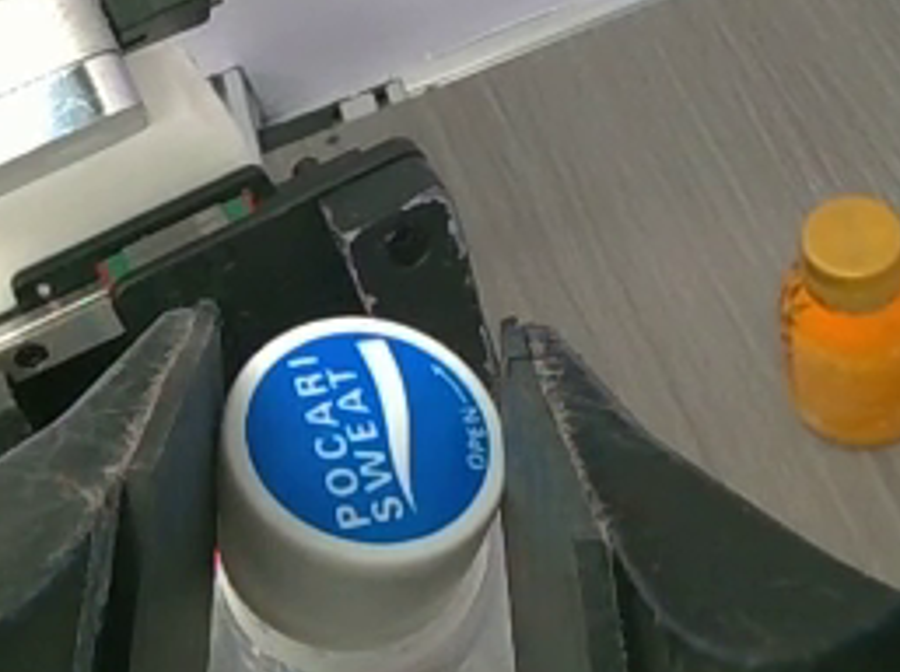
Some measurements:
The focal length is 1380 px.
> If I'm looking into the lens and want the white bottle cap @ 362,446 moved next to the squat orange bottle @ 859,316, do I move it to my left or right?
left
> If the squat orange bottle @ 859,316 and the white bottle cap @ 362,446 were moved into a crowded drawer, which would need the larger clear patch, the white bottle cap @ 362,446 or the squat orange bottle @ 859,316?
the squat orange bottle
> To move the view from the white bottle cap @ 362,446 over to the squat orange bottle @ 859,316, should the frame pan right or left?
right
> If the robot must push one through a tight opening, which is the safer choice, the white bottle cap @ 362,446 or the squat orange bottle @ 859,316?
the white bottle cap
> If the arm drove the camera straight at either of the squat orange bottle @ 859,316 or the white bottle cap @ 362,446 at the same speed, which would leave less time to stop before impact?
the white bottle cap
